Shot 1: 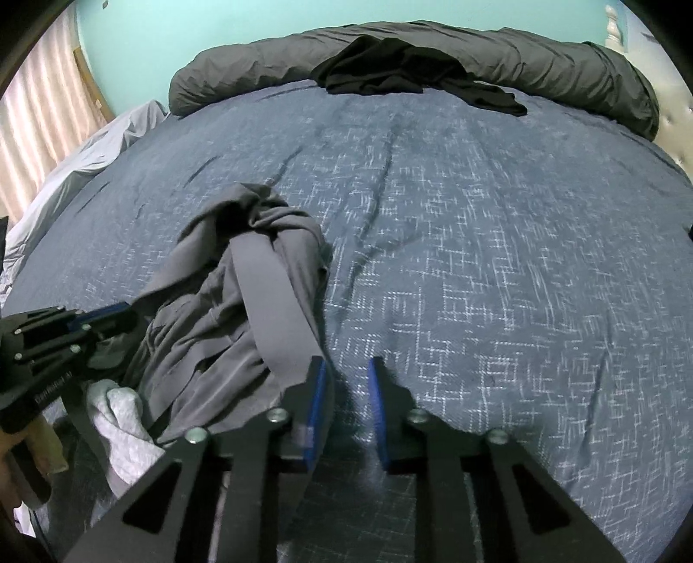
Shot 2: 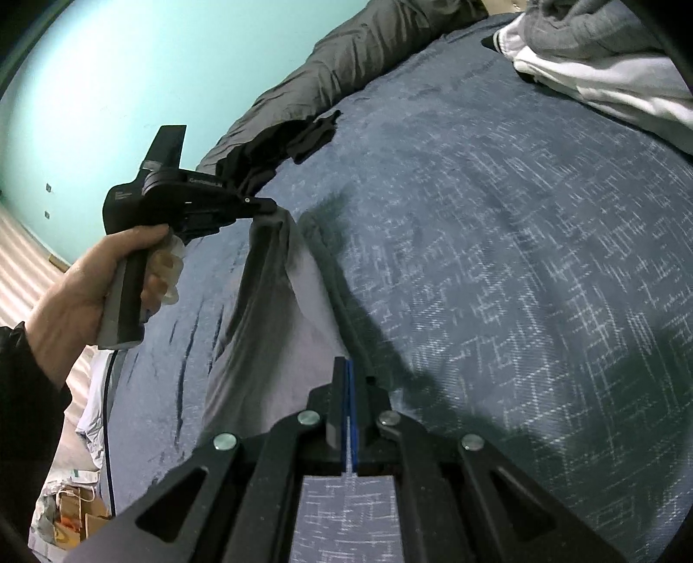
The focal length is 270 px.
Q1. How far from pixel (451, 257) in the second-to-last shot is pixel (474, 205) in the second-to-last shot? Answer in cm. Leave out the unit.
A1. 6.6

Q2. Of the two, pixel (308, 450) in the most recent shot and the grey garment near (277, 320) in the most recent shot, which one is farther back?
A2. grey garment near (277, 320) in the most recent shot

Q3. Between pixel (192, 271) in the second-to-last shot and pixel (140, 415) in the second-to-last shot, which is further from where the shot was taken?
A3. pixel (192, 271) in the second-to-last shot

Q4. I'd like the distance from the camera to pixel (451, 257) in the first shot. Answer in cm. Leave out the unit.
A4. 16.2

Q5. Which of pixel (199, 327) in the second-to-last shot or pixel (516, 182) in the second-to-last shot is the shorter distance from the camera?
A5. pixel (199, 327) in the second-to-last shot

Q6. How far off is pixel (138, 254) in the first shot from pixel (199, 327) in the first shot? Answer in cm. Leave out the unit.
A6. 16.0

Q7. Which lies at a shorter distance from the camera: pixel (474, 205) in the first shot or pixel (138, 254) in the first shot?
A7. pixel (474, 205) in the first shot

